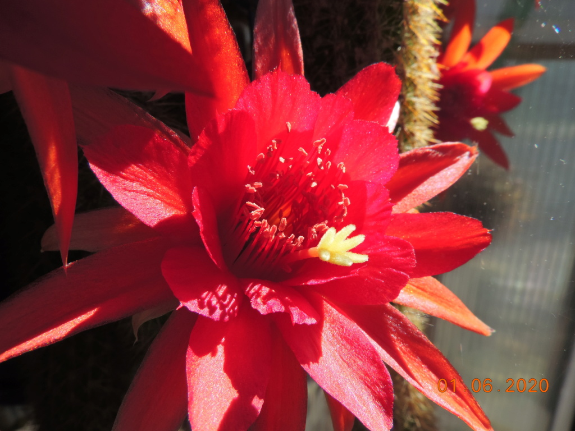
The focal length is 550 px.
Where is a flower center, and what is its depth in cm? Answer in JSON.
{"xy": [290, 212], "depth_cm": 8.3}
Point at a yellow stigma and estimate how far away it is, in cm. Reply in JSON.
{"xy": [340, 247], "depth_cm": 6.8}
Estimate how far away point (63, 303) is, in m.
0.063
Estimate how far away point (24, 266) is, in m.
0.089
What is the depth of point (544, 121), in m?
0.116
